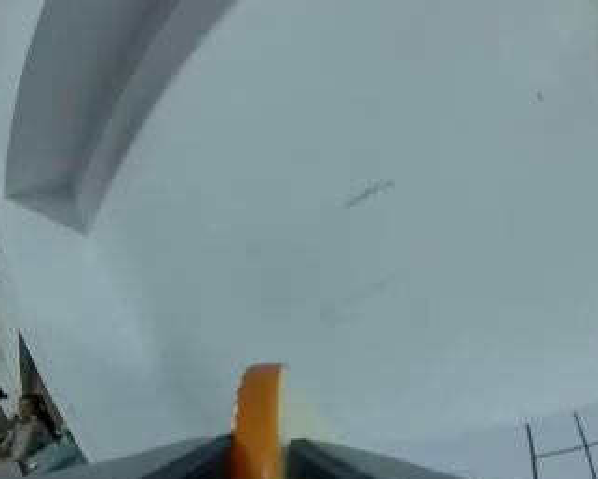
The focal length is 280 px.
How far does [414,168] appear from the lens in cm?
24.8

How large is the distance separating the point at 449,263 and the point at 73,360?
0.65 meters

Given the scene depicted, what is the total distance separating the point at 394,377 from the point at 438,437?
93 mm

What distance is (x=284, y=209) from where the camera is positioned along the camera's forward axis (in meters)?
0.31

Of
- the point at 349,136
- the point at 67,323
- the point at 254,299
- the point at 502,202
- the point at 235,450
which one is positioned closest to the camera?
the point at 235,450

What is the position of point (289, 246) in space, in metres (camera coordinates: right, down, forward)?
(-0.010, 0.008, 0.316)

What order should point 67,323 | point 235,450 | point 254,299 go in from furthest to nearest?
point 67,323 → point 254,299 → point 235,450

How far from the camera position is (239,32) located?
301mm

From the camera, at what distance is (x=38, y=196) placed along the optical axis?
0.49 m

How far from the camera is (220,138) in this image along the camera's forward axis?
1.100ft

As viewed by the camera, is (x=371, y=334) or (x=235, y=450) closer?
(x=235, y=450)

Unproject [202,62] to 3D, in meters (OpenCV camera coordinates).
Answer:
(-0.116, -0.231, 0.329)

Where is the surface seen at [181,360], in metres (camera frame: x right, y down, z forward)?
(-0.213, 0.217, 0.450)

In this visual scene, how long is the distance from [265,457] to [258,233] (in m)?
0.27

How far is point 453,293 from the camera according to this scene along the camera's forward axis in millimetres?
245

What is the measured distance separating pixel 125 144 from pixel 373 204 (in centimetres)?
41.1

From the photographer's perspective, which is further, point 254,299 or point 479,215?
point 254,299

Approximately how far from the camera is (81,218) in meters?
0.54

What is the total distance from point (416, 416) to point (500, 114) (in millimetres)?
308

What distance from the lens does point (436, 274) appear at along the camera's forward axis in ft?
0.82

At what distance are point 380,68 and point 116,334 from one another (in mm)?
649

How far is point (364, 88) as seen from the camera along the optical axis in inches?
10.08
